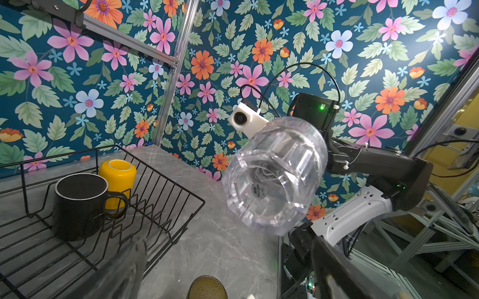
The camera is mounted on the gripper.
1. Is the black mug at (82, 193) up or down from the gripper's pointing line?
down
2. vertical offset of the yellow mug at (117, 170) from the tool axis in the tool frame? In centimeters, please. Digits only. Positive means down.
13.0
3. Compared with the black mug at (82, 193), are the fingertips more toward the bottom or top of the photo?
Bottom.
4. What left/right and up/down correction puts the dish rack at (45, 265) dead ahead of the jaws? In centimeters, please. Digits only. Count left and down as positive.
[33.0, 21.9]
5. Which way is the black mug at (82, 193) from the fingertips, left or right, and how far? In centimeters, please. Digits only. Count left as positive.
27.3
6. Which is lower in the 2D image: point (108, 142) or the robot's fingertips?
The robot's fingertips.
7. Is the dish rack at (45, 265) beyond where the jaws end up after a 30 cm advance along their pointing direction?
No.
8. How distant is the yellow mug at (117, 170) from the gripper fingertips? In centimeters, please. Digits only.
40.5
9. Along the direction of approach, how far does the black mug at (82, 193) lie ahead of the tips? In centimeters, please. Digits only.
18.9
